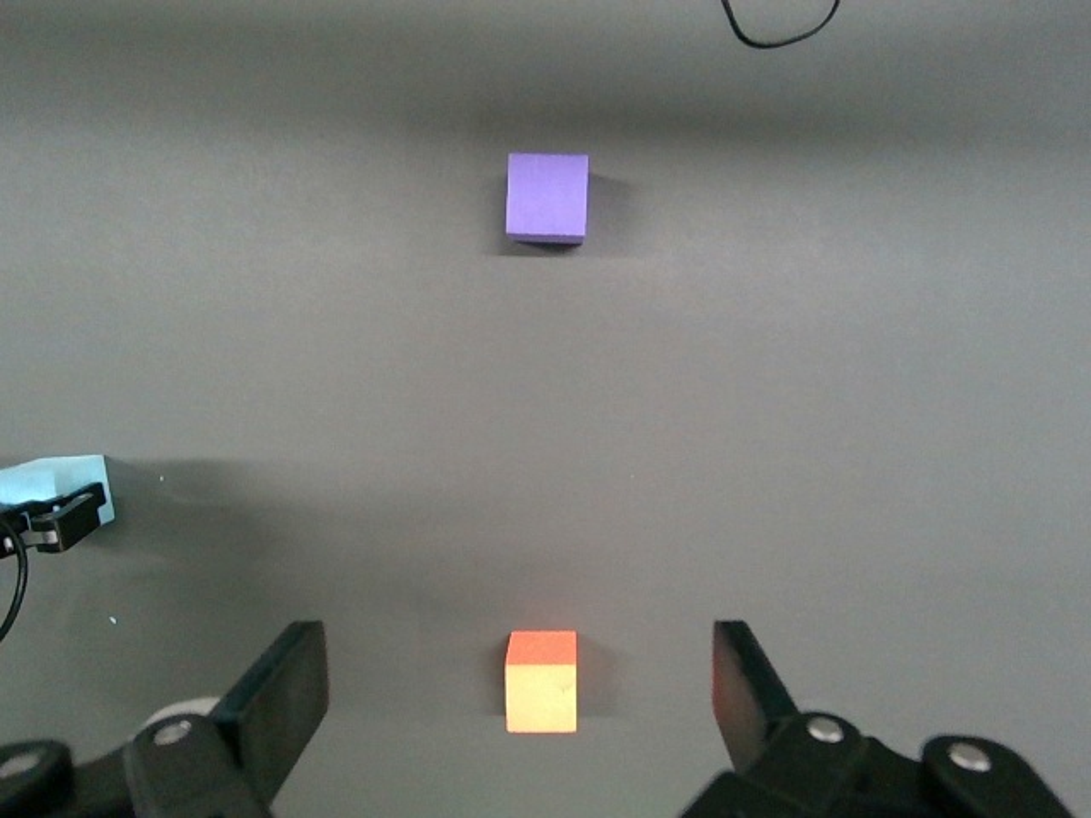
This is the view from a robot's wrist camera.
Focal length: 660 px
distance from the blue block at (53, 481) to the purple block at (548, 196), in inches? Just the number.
18.7
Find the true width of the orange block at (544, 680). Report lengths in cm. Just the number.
6.2
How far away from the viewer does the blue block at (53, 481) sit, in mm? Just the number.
550
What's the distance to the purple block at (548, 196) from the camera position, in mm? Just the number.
502
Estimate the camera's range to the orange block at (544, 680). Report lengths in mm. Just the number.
556
